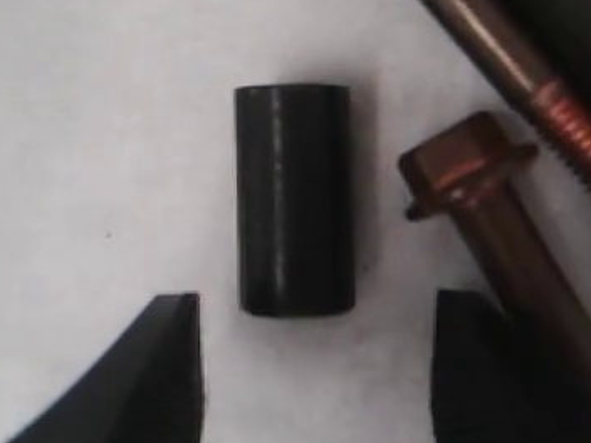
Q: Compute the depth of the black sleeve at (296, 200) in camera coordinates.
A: Roughly 11.6 centimetres from the viewpoint.
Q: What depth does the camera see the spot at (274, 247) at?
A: 11.7 centimetres.
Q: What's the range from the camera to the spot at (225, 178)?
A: 13.5 centimetres, roughly.
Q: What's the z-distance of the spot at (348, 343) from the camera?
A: Close to 13.2 centimetres.
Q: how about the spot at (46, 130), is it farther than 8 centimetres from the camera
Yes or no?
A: Yes
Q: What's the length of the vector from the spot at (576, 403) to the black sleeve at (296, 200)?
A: I get 4.6 centimetres.
